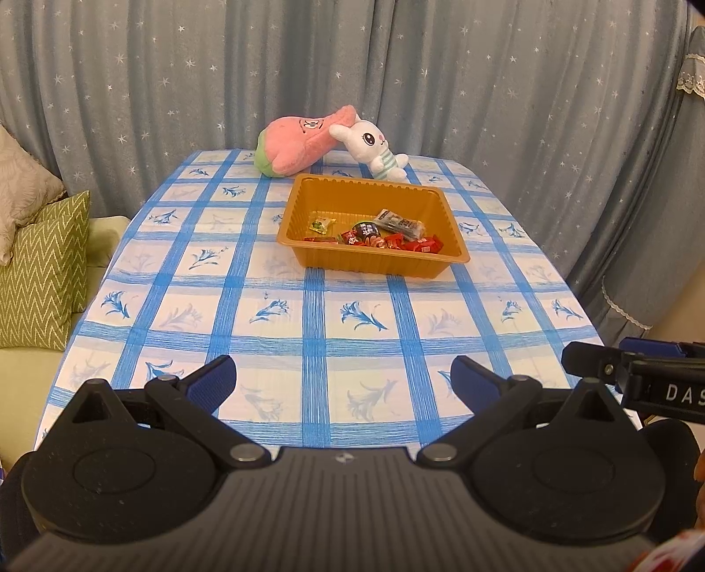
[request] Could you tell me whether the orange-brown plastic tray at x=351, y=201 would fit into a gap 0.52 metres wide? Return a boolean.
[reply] True
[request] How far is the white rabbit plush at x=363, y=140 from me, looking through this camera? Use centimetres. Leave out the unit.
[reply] 63.4
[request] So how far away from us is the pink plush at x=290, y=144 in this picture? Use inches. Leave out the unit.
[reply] 24.9
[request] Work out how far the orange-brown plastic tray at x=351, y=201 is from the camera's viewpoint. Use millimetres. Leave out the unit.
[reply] 591
